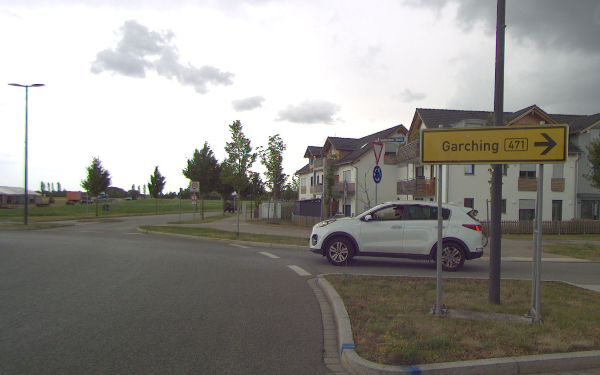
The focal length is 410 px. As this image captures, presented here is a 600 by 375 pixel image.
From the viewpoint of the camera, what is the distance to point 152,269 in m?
8.66

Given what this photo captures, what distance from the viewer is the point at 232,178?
2038 cm

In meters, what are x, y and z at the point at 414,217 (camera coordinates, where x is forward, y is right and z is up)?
(9.85, 2.79, -0.72)

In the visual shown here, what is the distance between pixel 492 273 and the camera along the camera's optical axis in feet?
29.0

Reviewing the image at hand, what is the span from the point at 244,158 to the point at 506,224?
1887 cm

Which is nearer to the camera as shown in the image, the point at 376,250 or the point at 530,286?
the point at 530,286

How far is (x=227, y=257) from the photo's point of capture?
10.7m

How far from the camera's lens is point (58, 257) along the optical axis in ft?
33.4

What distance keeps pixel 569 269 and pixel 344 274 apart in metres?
6.06

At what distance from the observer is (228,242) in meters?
14.6

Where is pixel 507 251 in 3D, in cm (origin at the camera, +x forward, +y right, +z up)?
(1370, 719, -212)

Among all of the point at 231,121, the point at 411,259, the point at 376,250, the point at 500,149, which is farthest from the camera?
the point at 231,121

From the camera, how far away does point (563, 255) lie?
12.6 metres

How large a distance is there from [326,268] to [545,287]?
4293 mm

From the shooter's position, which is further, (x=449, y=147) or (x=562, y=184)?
(x=562, y=184)

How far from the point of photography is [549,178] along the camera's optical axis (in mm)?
31585

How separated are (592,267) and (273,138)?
2807 cm

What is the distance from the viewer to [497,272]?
9.03m

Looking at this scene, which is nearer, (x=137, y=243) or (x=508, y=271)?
(x=508, y=271)

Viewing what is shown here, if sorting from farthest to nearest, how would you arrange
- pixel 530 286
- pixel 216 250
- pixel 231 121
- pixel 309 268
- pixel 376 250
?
pixel 231 121, pixel 216 250, pixel 376 250, pixel 309 268, pixel 530 286

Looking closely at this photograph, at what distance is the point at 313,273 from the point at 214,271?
201cm

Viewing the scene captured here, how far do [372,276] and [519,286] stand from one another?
260cm

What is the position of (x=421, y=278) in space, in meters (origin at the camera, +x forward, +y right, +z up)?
(7.57, 2.30, -1.65)
